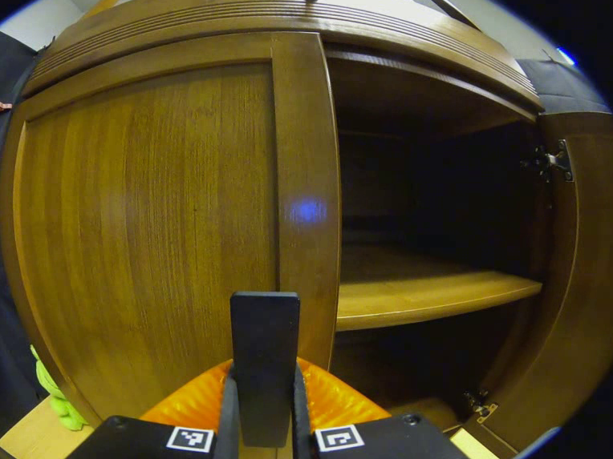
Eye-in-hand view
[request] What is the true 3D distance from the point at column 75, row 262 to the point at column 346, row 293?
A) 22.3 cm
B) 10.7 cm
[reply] A
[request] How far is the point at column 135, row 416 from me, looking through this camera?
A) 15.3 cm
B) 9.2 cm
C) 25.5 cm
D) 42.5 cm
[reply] A
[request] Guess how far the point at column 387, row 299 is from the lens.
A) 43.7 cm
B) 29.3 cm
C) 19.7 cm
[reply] C
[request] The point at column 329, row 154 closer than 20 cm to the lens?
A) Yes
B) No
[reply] A
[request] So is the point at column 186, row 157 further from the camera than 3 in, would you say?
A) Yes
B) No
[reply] A
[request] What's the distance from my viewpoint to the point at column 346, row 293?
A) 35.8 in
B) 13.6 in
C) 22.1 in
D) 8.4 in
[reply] D
